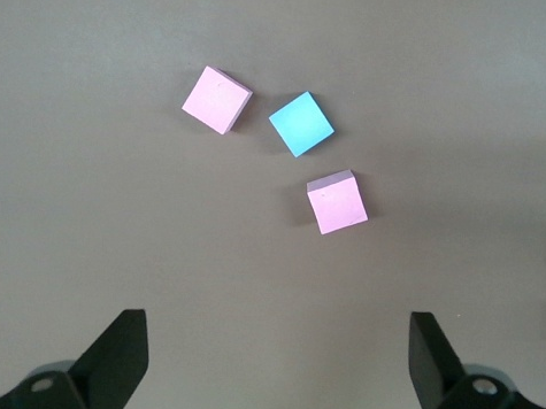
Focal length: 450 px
<question>What's the remaining forward stroke to the pink block near 216,101?</question>
<answer>about 0.396 m</answer>
<question>need to line up on the pink block near 216,101, how much each way</question>
<answer>left by 0.100 m, up by 0.111 m</answer>
